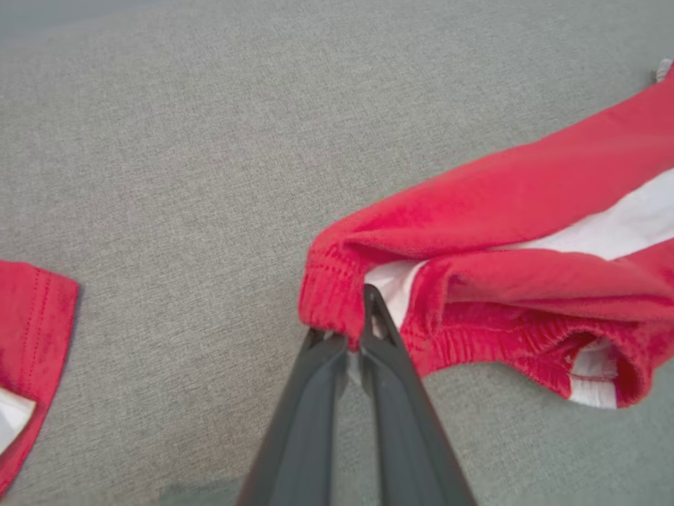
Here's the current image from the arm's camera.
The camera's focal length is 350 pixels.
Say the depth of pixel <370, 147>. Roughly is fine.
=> 0.22 m.
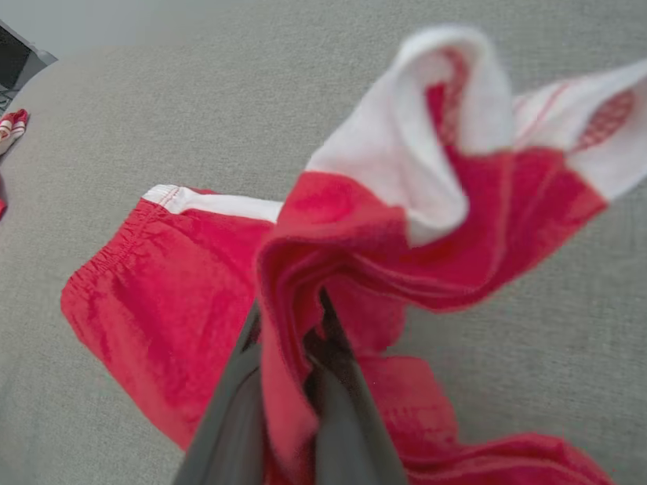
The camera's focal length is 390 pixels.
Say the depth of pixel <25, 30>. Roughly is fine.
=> 0.77 m.
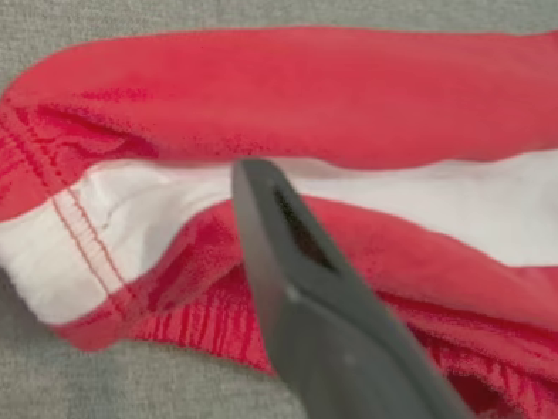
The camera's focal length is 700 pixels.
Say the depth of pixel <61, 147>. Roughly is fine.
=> 0.13 m.
